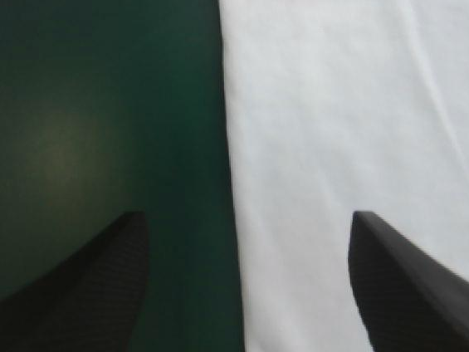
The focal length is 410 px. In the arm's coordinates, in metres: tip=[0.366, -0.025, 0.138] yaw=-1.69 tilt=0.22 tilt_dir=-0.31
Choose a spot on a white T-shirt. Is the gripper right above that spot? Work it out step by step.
White T-shirt: at (368, 103)
Where the gripper would land: (246, 188)
Offset right in the picture ≈ 0.052 m
Offset up in the picture ≈ 0.034 m
Picture right, in the arm's axes = (cos(yaw), sin(yaw)) = (cos(-1.69), sin(-1.69)) = (-0.119, -0.993)
Picture up, in the arm's axes = (-sin(yaw), cos(yaw)) = (0.993, -0.119)
Move = offset right · picture right + offset up · picture up = 0.052 · (-0.119, -0.993) + 0.034 · (0.993, -0.119) = (0.028, -0.056) m
Target = tip + move = (0.366, -0.025) + (0.028, -0.056) = (0.394, -0.081) m
Distance to move = √(0.028² + (-0.056)²) = 0.063 m
Lined up (within 0.02 m)? 0.063 ≥ 0.02, so no
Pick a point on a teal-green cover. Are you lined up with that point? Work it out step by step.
Teal-green cover: at (86, 78)
Where the gripper would land: (246, 188)
Offset right in the picture ≈ -0.064 m
Offset up in the picture ≈ 0.048 m
Picture right, in the arm's axes = (cos(yaw), sin(yaw)) = (cos(-1.69), sin(-1.69)) = (-0.119, -0.993)
Picture up, in the arm's axes = (-sin(yaw), cos(yaw)) = (0.993, -0.119)
Move = offset right · picture right + offset up · picture up = -0.064 · (-0.119, -0.993) + 0.048 · (0.993, -0.119) = (0.055, 0.058) m
Target = tip + move = (0.366, -0.025) + (0.055, 0.058) = (0.421, 0.033) m
Distance to move = √(0.055² + 0.058²) = 0.080 m
Lined up (within 0.02 m)? 0.080 ≥ 0.02, so no
